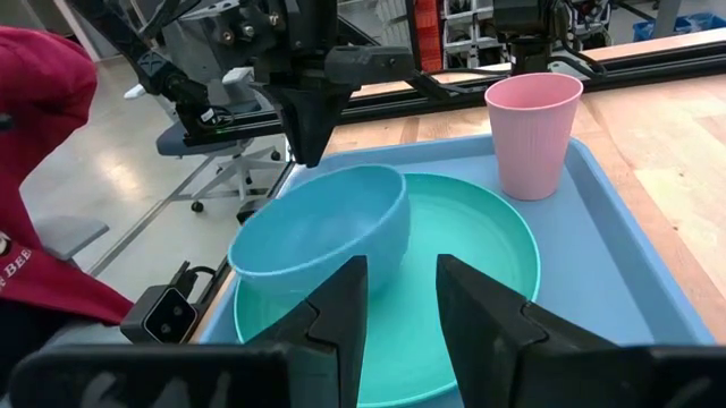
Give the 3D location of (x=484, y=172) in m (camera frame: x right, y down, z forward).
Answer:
(0.141, -0.039, 0.437)

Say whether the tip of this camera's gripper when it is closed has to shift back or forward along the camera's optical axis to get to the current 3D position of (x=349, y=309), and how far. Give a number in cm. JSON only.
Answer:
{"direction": "back", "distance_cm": 3.7}

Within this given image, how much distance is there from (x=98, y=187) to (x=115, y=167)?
30.9cm

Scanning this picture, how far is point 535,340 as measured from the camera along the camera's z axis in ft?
0.195

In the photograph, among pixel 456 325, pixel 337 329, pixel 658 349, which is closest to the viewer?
pixel 658 349

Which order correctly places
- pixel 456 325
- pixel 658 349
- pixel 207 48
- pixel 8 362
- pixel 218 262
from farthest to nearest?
pixel 218 262
pixel 8 362
pixel 207 48
pixel 456 325
pixel 658 349

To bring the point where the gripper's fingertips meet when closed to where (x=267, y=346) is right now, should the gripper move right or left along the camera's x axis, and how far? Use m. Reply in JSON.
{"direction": "left", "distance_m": 0.020}

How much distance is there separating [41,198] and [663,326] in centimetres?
360.9

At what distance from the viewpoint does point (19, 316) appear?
577mm

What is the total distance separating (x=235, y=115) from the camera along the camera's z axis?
2.388 feet

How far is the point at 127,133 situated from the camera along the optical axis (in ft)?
11.558

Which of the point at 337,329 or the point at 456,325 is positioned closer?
the point at 337,329

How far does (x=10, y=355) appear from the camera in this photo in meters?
0.555

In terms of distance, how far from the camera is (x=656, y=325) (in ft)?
0.784

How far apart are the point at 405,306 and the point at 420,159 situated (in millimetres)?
236

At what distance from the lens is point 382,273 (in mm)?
275

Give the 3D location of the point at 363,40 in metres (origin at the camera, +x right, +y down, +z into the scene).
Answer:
(-0.004, -0.249, 0.551)

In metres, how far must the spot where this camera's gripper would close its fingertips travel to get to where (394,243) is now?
0.161

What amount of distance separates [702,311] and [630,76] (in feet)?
1.284

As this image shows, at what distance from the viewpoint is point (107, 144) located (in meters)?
3.413

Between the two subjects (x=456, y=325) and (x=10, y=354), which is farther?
(x=10, y=354)

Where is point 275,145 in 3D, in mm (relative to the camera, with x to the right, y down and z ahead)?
(-589, -388, 2376)

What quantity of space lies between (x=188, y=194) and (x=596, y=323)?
2365 mm

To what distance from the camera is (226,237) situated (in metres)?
1.802

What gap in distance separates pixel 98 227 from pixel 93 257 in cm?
157.8

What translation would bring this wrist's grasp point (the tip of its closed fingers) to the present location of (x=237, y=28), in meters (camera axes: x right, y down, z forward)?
(-0.092, -0.130, 0.121)

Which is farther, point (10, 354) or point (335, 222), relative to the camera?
point (10, 354)
